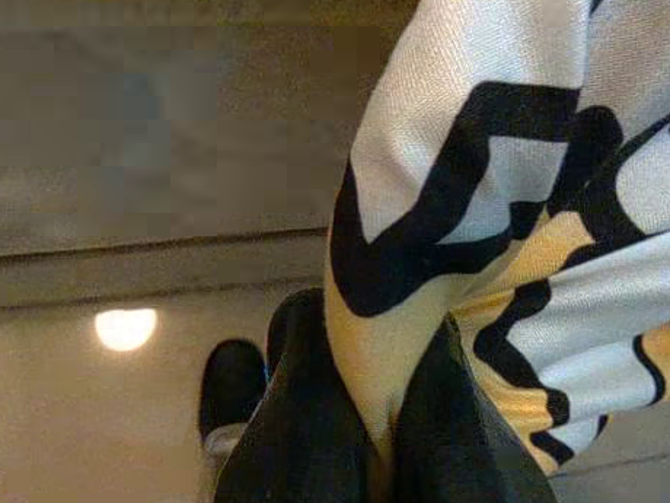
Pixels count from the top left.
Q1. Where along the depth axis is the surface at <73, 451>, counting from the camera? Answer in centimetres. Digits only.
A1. 56.2

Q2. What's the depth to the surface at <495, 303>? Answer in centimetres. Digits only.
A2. 10.4

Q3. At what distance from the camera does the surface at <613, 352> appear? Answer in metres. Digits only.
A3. 0.122

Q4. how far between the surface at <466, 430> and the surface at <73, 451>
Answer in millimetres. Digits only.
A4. 594

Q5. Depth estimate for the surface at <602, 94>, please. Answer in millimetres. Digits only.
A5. 79

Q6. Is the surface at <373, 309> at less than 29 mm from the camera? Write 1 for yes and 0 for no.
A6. 0

